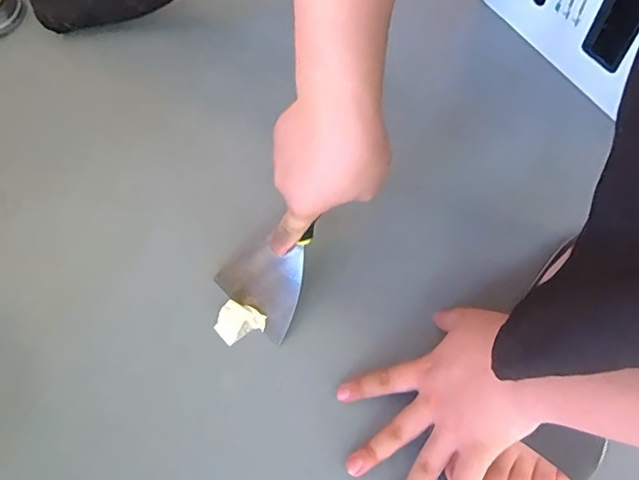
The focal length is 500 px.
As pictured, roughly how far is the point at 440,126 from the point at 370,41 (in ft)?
1.171

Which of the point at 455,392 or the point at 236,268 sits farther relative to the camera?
the point at 236,268

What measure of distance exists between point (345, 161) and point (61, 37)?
547 millimetres

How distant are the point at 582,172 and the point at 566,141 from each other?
45 mm

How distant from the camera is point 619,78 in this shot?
50.9cm

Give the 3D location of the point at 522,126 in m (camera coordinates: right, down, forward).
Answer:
(0.240, -0.134, 0.593)

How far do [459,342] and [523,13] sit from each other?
42.2cm

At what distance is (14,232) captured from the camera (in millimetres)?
641

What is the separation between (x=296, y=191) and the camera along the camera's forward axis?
376 mm

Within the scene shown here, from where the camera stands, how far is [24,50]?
70.3 centimetres

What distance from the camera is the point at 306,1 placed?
0.302 metres

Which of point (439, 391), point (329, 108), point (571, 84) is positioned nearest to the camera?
point (329, 108)

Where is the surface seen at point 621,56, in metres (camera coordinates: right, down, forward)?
(0.299, -0.182, 0.495)

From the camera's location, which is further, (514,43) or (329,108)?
(514,43)

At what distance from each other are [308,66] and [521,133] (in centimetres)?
36.0

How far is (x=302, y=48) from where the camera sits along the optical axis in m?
0.326

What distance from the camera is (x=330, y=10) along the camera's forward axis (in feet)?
0.973

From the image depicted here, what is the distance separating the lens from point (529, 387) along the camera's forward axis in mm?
302

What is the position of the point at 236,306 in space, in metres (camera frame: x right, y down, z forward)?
(-0.080, 0.063, 0.478)

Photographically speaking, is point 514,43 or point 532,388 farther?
point 514,43

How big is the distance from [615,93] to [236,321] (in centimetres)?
45.0

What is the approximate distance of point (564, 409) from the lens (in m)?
0.286

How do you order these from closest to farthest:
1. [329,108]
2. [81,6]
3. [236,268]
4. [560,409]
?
[560,409] → [329,108] → [236,268] → [81,6]
